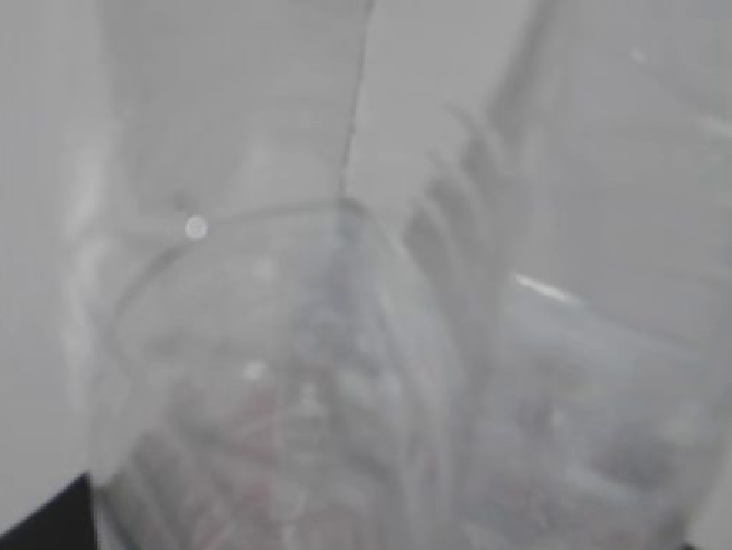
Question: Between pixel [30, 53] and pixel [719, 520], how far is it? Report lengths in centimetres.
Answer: roughly 29.1 cm

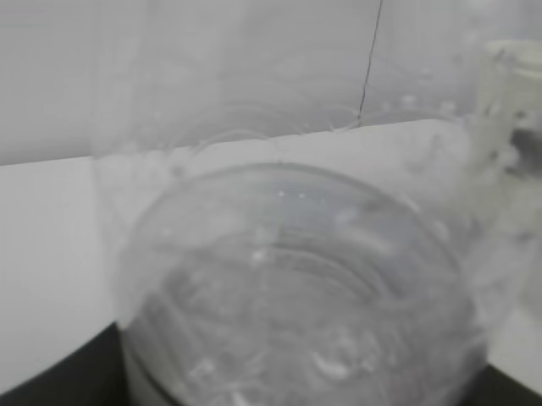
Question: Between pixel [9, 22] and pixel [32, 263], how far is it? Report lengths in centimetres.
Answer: roughly 22.6 cm

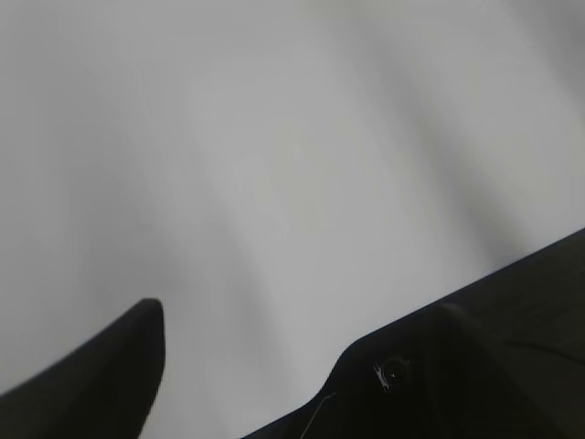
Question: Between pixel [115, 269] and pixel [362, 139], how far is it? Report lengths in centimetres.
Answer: roughly 23.8 cm

